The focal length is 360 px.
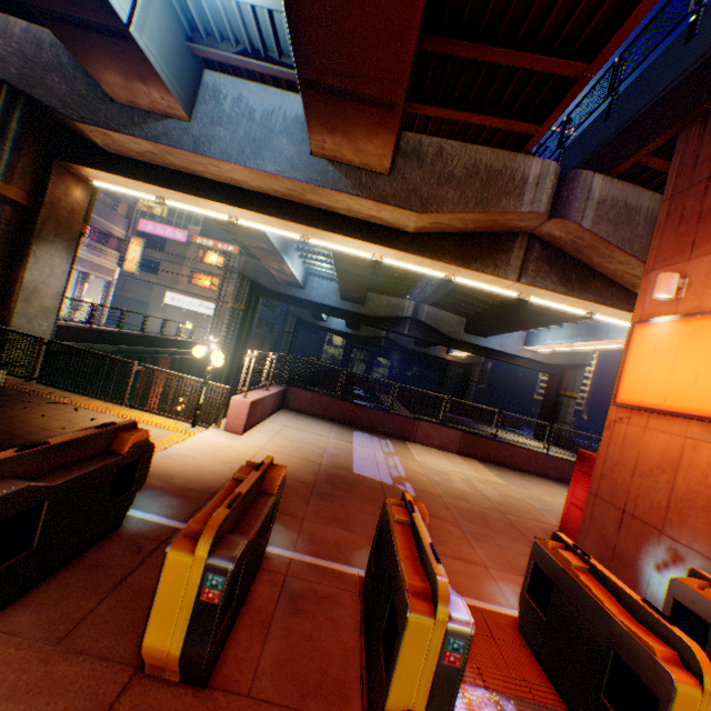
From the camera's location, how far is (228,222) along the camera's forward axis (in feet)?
57.8

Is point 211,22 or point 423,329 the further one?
point 423,329

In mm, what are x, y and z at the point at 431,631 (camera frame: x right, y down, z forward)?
(531, 1928, 2482)

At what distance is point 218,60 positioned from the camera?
28.6 feet

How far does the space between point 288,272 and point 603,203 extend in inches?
801

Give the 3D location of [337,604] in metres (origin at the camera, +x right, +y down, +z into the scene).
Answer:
(-0.20, 2.73, 3.89)

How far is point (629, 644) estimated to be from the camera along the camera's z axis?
287 centimetres

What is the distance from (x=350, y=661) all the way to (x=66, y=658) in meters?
2.22

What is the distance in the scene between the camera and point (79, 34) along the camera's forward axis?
7.31 metres

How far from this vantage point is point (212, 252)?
44.0 meters

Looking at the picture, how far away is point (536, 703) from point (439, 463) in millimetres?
8889

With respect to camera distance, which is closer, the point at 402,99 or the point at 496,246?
the point at 402,99

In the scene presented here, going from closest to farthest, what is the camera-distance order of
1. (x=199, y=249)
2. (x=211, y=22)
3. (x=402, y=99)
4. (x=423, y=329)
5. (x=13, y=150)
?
(x=402, y=99) < (x=211, y=22) < (x=13, y=150) < (x=423, y=329) < (x=199, y=249)

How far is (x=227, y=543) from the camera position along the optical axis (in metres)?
2.66

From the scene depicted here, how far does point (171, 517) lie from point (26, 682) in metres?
2.37

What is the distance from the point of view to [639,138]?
8.52 m

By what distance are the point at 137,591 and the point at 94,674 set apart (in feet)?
2.81

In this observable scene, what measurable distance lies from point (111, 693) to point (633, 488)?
24.2 ft

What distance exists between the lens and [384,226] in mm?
10758

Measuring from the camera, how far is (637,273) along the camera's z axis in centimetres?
990

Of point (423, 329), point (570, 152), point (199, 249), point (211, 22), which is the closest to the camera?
point (211, 22)

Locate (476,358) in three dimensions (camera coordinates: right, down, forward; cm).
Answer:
(1951, 45, 5753)

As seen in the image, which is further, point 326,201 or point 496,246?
point 496,246
